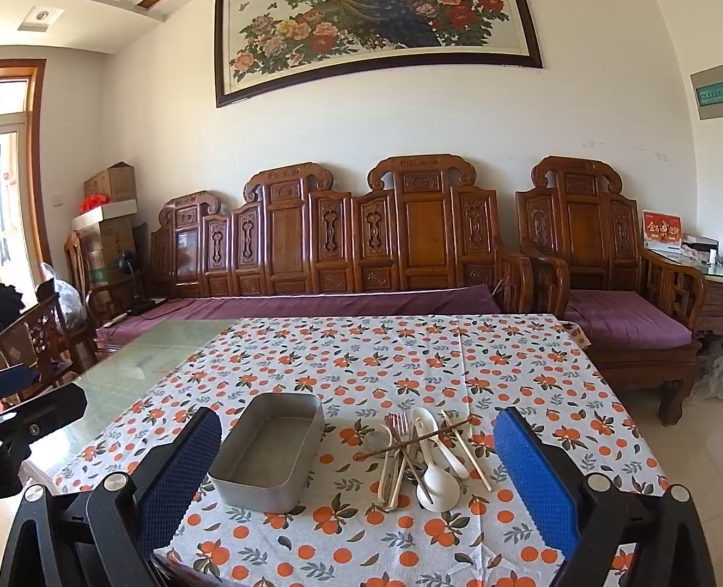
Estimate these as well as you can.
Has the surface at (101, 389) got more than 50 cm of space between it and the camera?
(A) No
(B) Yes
B
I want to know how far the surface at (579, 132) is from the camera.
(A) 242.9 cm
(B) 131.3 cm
B
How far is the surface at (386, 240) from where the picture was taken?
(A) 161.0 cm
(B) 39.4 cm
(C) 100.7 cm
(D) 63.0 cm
A
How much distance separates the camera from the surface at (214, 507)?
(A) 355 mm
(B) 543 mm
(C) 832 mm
A
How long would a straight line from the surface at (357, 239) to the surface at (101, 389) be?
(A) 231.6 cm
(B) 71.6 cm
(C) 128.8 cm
C
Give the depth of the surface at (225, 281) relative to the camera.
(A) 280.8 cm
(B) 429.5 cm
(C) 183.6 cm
C
